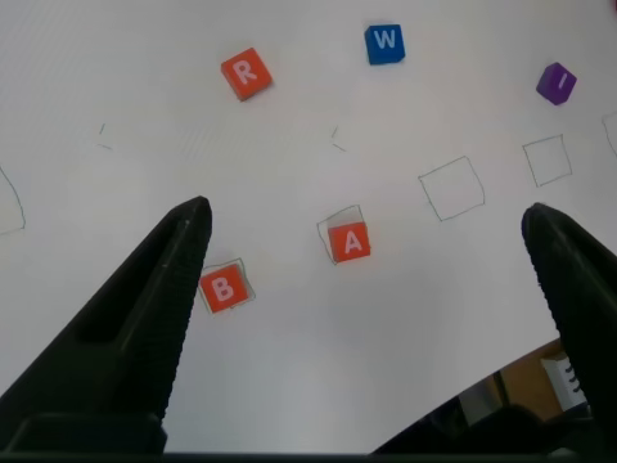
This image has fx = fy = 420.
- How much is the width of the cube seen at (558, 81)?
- 34 millimeters.
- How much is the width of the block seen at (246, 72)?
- 30 millimeters.
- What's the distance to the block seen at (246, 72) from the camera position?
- 328 millimeters.
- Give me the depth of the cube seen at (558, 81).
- 414 millimeters.
